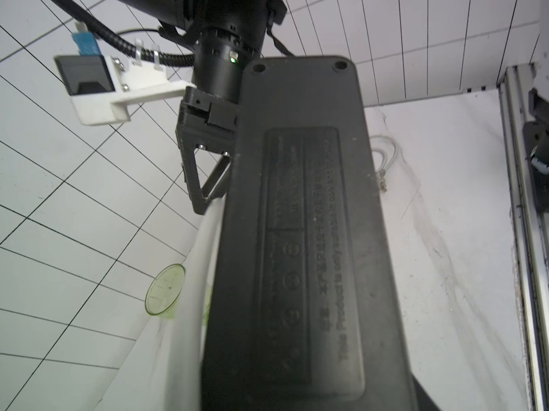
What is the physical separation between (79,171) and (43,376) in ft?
1.191

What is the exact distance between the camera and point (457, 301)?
12.06 inches

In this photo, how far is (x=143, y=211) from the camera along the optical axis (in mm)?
605

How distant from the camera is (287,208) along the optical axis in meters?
0.075

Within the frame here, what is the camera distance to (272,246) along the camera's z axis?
0.071 metres

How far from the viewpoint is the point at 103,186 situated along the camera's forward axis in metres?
0.539

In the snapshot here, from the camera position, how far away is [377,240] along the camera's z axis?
0.068 metres

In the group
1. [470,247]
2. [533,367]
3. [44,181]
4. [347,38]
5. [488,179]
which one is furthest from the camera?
[347,38]

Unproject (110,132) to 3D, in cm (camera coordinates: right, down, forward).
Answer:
(-34.7, -14.7, 54.2)

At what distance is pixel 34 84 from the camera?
0.455 m

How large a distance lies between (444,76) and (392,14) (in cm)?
20.8

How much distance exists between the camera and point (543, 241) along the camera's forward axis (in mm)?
298

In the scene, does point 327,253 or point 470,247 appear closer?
point 327,253

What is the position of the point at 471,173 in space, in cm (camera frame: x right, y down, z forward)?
(36.9, -5.6, 39.3)

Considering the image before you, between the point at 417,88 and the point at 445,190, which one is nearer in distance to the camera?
the point at 445,190

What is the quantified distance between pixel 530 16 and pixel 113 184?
0.945 meters

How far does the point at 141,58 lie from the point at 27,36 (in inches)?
17.01

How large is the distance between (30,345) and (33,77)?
1.452 feet

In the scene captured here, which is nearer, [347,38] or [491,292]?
[491,292]

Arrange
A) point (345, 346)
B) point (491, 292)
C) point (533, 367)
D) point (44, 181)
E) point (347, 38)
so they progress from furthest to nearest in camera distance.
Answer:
point (347, 38) → point (44, 181) → point (491, 292) → point (533, 367) → point (345, 346)

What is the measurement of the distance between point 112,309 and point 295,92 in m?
0.652

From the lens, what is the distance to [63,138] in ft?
1.595

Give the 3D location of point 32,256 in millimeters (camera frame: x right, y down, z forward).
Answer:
(-425, 85, 464)
